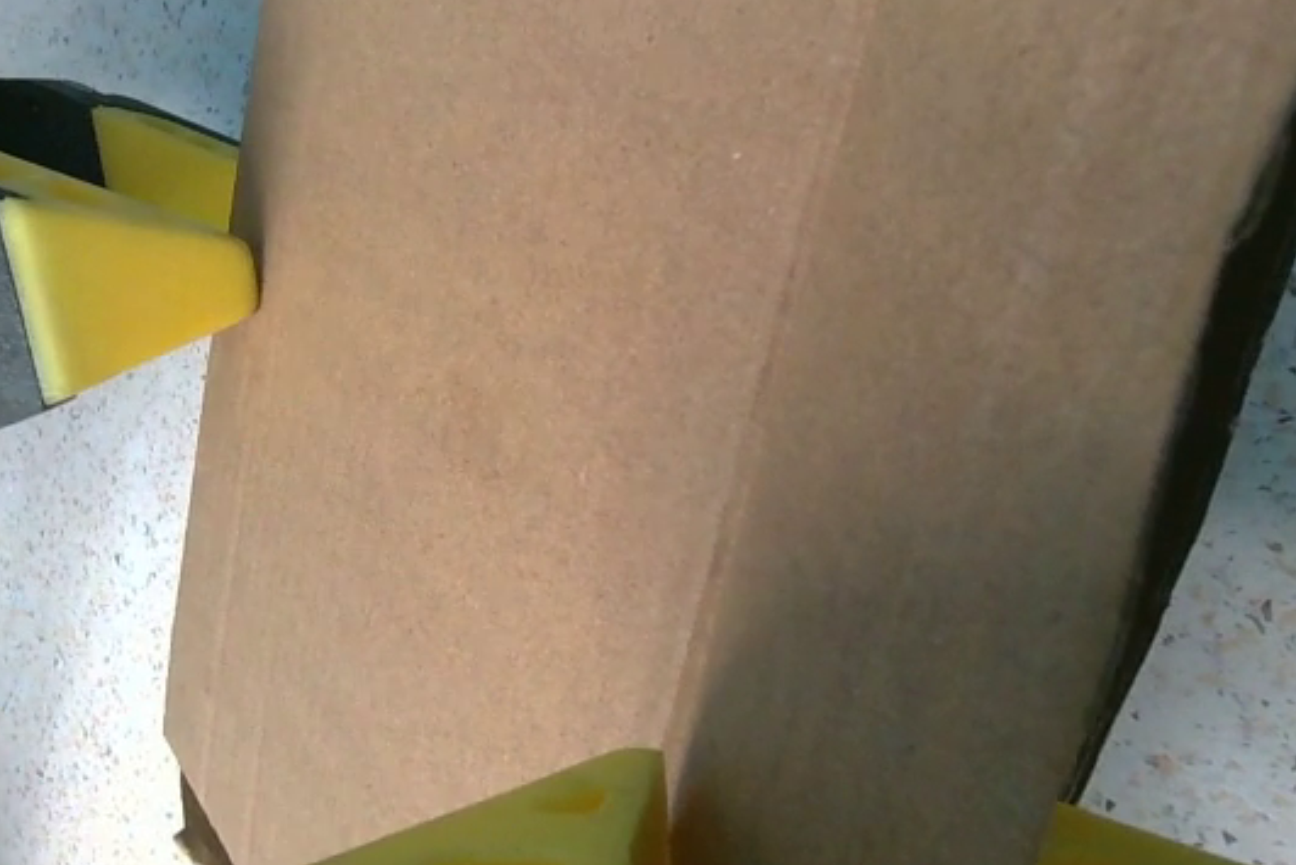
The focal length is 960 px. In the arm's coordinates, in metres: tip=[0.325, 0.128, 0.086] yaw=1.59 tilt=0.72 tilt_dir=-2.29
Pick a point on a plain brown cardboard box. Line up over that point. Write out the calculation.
Plain brown cardboard box: pixel (741, 220)
Where the gripper would land: (763, 797)
Offset right in the image ≈ -0.006 m
Offset up in the image ≈ 0.058 m
Image right, in the arm's axes = (cos(yaw), sin(yaw)) = (cos(1.59), sin(1.59)) = (-0.019, 1.000)
Image up, in the arm's axes = (-sin(yaw), cos(yaw)) = (-1.000, -0.019)
Move = offset right · image right + offset up · image up = -0.006 · (-0.019, 1.000) + 0.058 · (-1.000, -0.019) = (-0.058, -0.007) m
Goal = tip + move = (0.325, 0.128) + (-0.058, -0.007) = (0.267, 0.121) m
Length of the move = √((-0.058)² + (-0.007)²) = 0.058 m
Lined up already (within 0.02 m)? 0.058 ≥ 0.02, so no
